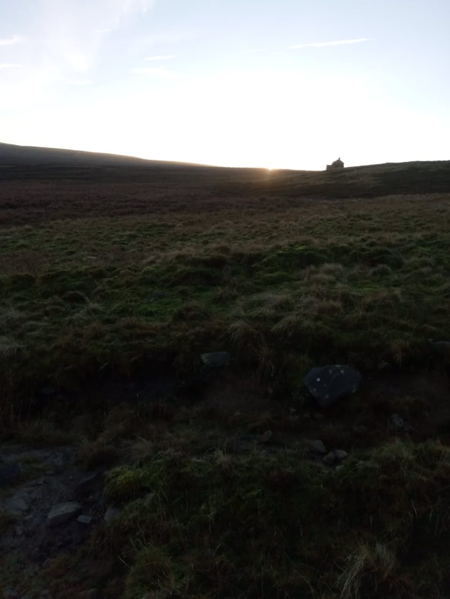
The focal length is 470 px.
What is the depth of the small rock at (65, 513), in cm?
516.8
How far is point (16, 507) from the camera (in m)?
5.340
